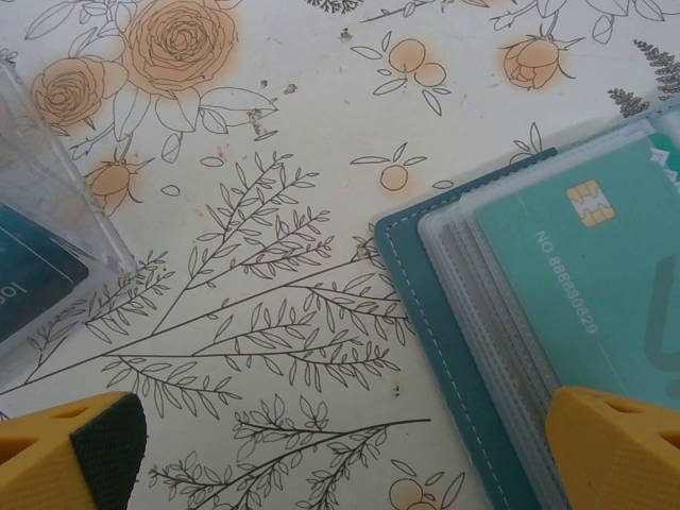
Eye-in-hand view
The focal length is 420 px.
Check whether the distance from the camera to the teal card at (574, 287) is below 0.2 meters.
yes
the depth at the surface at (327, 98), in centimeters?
approximately 13.4 centimeters
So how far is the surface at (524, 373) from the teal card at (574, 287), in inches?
approximately 1.0 inches
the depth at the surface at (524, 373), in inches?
approximately 4.0 inches
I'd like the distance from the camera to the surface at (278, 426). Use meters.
approximately 0.115 meters
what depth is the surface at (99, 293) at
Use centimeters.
approximately 12.5 centimeters
